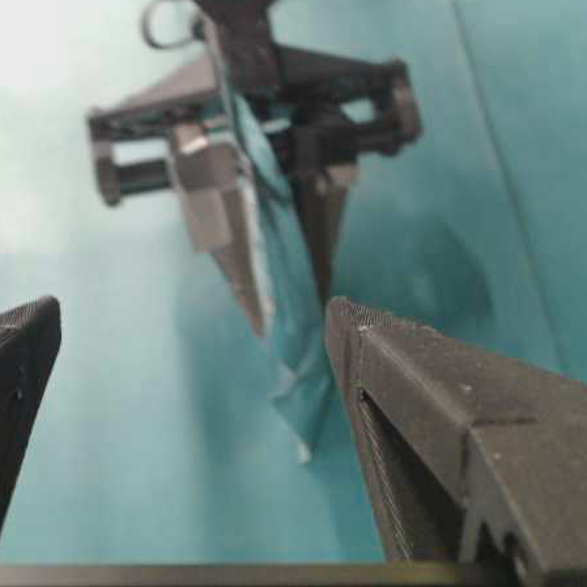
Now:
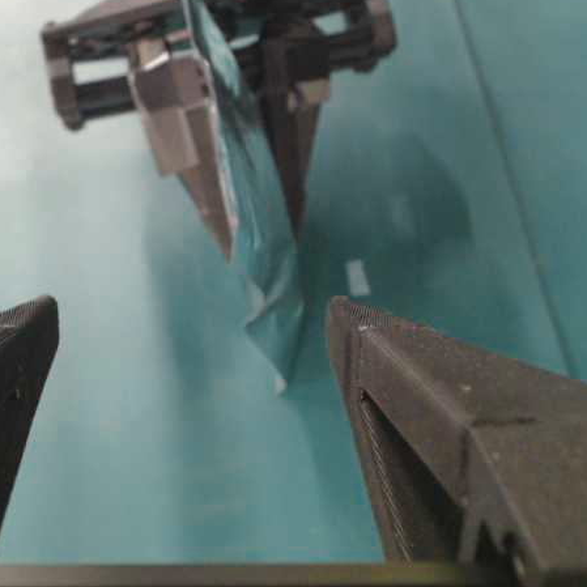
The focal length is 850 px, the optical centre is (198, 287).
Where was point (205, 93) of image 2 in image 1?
[240, 176]
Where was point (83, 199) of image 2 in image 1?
[116, 270]
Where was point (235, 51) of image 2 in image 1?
[269, 136]
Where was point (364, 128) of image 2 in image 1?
[388, 208]
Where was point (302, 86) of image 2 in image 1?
[332, 170]
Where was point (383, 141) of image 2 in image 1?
[407, 221]
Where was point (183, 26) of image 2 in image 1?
[221, 114]
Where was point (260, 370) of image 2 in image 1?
[286, 441]
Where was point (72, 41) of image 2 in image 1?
[114, 123]
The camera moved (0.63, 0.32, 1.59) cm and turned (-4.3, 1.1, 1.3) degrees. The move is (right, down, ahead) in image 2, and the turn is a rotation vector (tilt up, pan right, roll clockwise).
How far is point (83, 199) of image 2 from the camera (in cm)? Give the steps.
Match in image 1: (116, 270)
Lens distortion: small
Corrected for the turn = (116, 270) rotated by (4.3, -1.1, -1.3) degrees = (98, 208)
Disparity in x = 98 − 83 = 15 px
Pixels from centre = 98 − 198 = -100 px
Depth = (focal length × move right − pixels from centre × move ahead) ÷ disparity = (850 × 0.63 − (-100) × 1.59) ÷ 15 = (535.5 − (-159)) ÷ 15 = 694.5 ÷ 15 = 46.3 cm
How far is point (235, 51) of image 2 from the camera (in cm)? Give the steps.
Match in image 1: (269, 136)
Lens distortion: small
Corrected for the turn = (269, 136) rotated by (4.3, -1.1, -1.3) degrees = (249, 68)
Disparity in y = 68 − 51 = 17 px
Pixels from centre = 68 − 287 = -219 px
Depth = (focal length × move down − pixels from centre × move ahead) ÷ disparity = (850 × 0.32 − (-219) × 1.59) ÷ 17 = (272 − (-348.21)) ÷ 17 = 620.21 ÷ 17 = 36.5 cm
